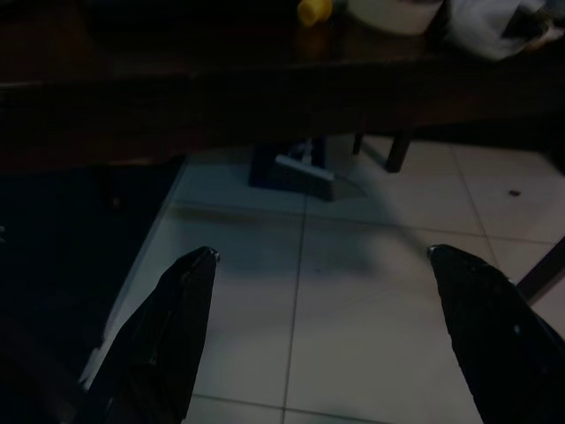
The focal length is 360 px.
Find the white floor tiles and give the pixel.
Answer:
(371,309)

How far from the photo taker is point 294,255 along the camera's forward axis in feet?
3.35

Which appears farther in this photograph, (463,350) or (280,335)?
(280,335)

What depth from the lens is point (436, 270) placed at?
108 millimetres

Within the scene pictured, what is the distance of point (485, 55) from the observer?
1.020 feet

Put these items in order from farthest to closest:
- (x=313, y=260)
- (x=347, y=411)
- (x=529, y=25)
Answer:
(x=313, y=260)
(x=347, y=411)
(x=529, y=25)

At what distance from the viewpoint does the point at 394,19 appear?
0.34 meters

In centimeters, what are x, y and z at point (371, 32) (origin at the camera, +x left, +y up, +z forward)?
(-8.0, 17.7, 35.0)

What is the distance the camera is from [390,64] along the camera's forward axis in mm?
311

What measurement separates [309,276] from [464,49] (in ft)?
2.43

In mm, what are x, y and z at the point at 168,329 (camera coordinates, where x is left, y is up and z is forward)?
(26, -25, 74)

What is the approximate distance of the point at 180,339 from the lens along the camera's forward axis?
0.08 meters

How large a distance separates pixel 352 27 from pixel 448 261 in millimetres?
324

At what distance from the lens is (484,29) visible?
0.982ft

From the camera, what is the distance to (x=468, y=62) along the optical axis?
1.072 ft

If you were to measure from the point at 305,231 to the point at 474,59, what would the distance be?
79.9 cm

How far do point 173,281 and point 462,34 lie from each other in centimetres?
32.6

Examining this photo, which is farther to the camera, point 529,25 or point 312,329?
point 312,329
